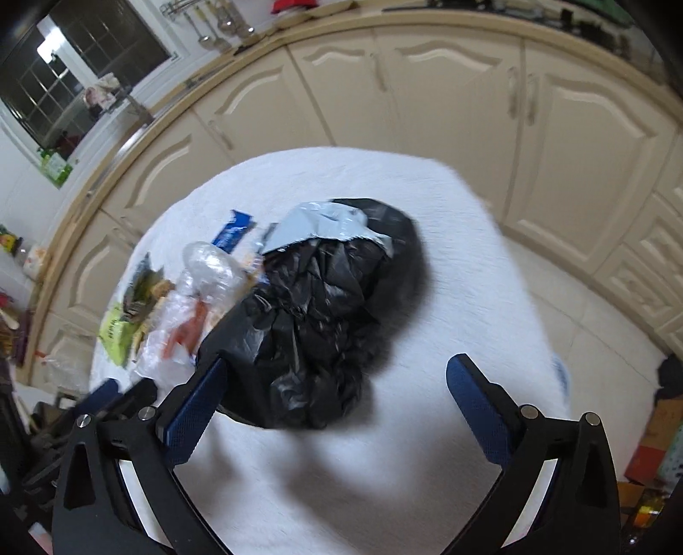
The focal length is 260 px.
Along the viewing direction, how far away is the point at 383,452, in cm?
12.2 cm
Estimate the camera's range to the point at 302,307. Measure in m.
0.106 m
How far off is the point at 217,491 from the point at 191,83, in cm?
139.7 cm
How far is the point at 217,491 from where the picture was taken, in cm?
13.6 cm
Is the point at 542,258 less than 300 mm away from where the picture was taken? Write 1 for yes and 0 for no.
0
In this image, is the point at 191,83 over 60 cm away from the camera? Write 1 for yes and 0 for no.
1
